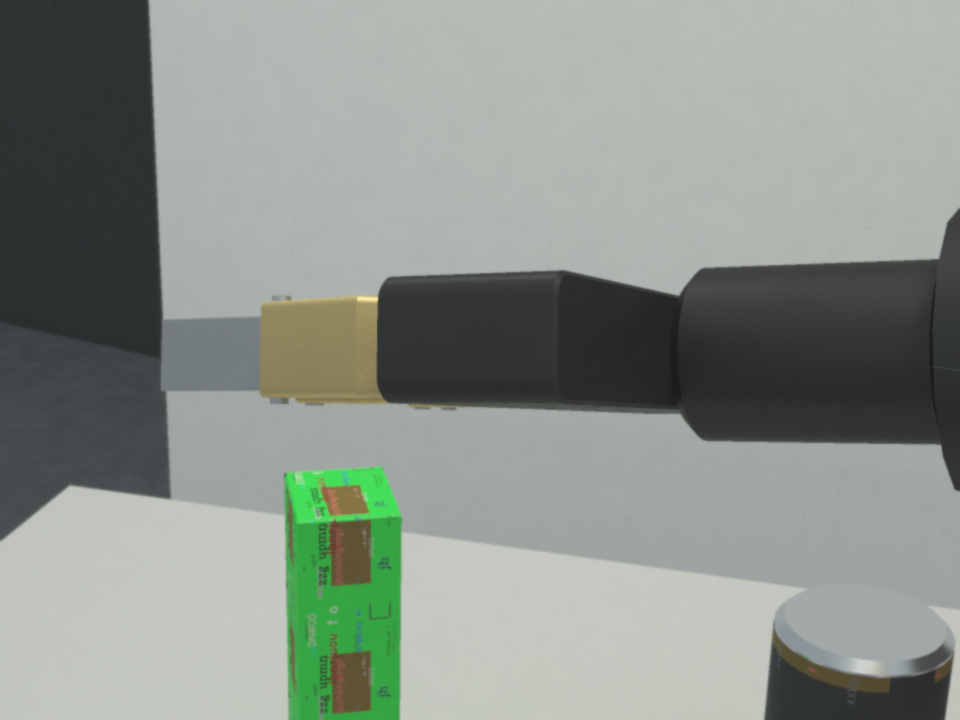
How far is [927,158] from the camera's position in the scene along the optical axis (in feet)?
3.318

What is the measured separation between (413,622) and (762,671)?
18.9 cm

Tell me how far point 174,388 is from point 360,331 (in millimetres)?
76

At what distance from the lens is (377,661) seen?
0.634 meters

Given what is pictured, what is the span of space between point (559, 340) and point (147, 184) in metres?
3.663

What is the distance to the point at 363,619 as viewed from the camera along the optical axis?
62.6 centimetres

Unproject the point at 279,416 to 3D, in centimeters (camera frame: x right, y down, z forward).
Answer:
(-14.6, 4.1, 118.9)

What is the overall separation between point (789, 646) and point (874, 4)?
477mm

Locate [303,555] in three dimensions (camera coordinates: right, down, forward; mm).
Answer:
(-66, 73, 611)

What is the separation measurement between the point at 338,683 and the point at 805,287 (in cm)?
33.7

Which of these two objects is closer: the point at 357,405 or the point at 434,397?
the point at 434,397

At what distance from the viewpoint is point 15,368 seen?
3.916 meters

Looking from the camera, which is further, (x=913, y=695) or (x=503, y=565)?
(x=503, y=565)

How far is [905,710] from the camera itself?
25.72 inches

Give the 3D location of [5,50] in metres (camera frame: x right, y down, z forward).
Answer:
(-1.148, -0.749, 3.954)

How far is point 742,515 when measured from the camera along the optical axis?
3.676 feet

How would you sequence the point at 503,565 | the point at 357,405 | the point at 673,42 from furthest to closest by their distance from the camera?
the point at 357,405 → the point at 673,42 → the point at 503,565

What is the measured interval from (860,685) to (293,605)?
22.7 centimetres

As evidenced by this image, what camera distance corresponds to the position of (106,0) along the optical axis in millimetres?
3763

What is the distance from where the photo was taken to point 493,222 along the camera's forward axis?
3.603 ft

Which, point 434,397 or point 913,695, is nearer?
point 434,397

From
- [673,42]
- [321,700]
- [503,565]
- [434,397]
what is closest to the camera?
[434,397]

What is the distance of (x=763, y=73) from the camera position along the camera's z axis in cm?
102.0
